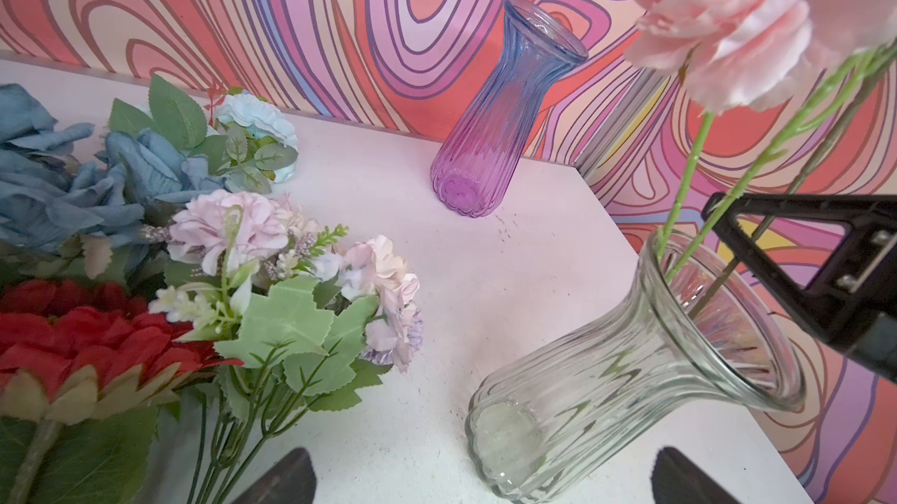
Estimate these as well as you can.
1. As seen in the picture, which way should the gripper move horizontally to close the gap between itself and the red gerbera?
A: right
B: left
B
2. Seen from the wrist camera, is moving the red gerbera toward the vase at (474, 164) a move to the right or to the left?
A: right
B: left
A
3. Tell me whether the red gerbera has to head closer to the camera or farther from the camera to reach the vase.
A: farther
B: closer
A
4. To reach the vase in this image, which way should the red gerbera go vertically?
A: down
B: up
B
